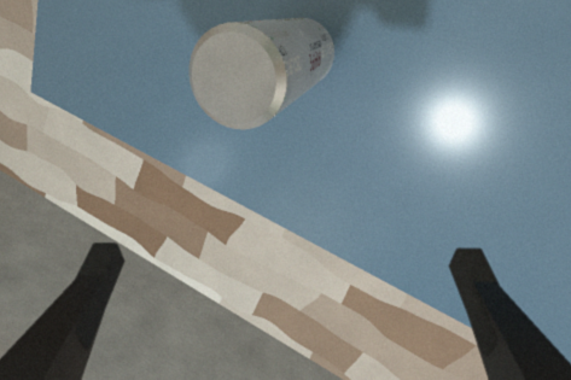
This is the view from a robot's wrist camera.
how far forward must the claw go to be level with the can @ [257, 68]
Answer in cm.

about 9.2 centimetres

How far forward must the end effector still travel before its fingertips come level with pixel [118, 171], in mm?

about 233 millimetres

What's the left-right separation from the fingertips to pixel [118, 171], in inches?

7.1 inches to the left

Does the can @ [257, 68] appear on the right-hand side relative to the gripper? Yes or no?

no

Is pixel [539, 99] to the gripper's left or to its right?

right

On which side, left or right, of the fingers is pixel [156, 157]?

left

